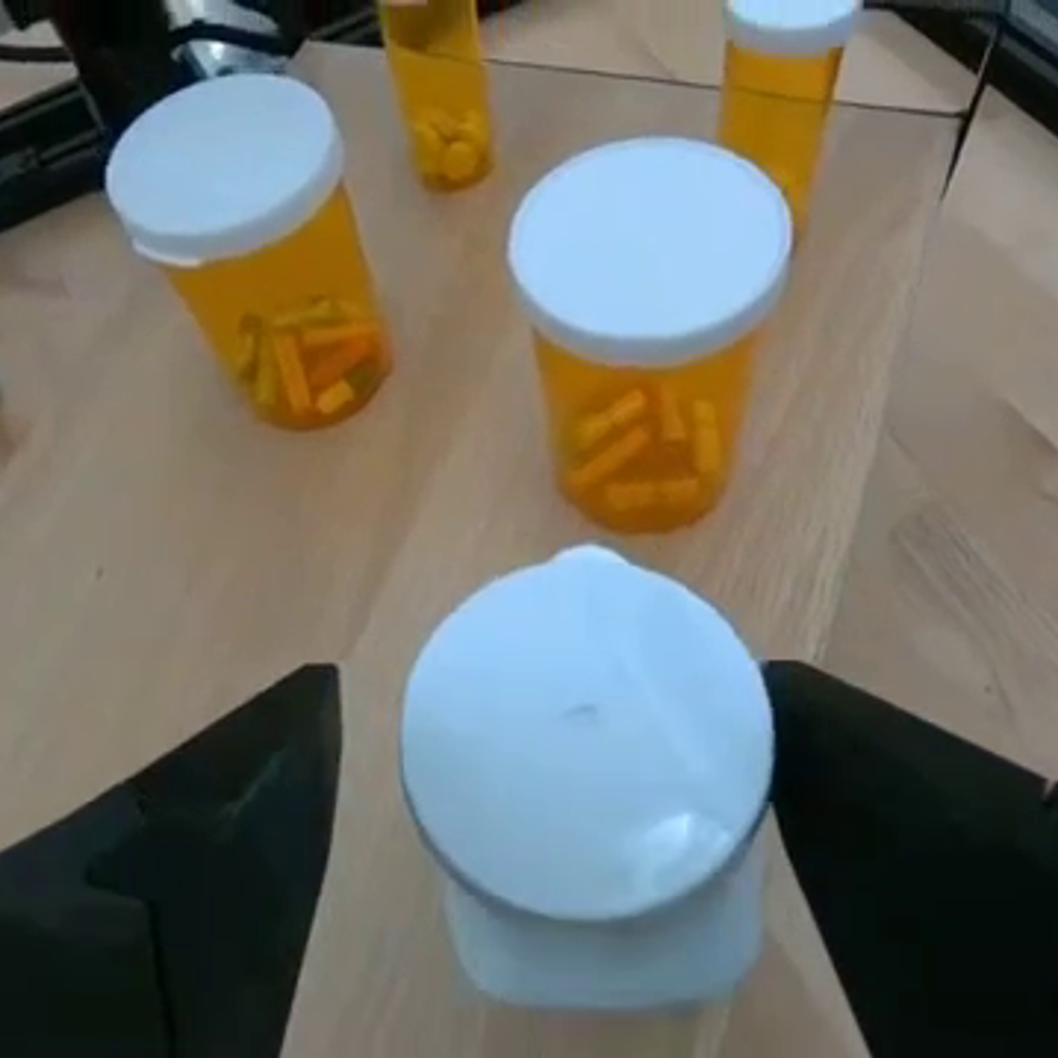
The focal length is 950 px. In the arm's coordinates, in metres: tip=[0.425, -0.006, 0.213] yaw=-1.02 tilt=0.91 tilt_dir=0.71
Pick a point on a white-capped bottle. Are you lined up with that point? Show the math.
White-capped bottle: at (584, 773)
Where the gripper would land if lowered straight down: (546, 697)
Error right in the image ≈ 0.004 m
Error up in the image ≈ -0.012 m
Image right, in the arm's axes = (cos(yaw), sin(yaw)) = (cos(-1.02), sin(-1.02)) = (0.523, -0.852)
Image up, in the arm's axes = (-sin(yaw), cos(yaw)) = (0.852, 0.523)
Move = error right × image right + error up × image up = 0.004 × (0.523, -0.852) + (-0.012) × (0.852, 0.523) = (-0.008, -0.010) m
New position = tip + move = (0.425, -0.006) + (-0.008, -0.010) = (0.417, -0.016) m
Length of the move = √((-0.008)² + (-0.010)²) = 0.013 m
Lined up (within 0.02 m)? 0.013 < 0.02, so yes
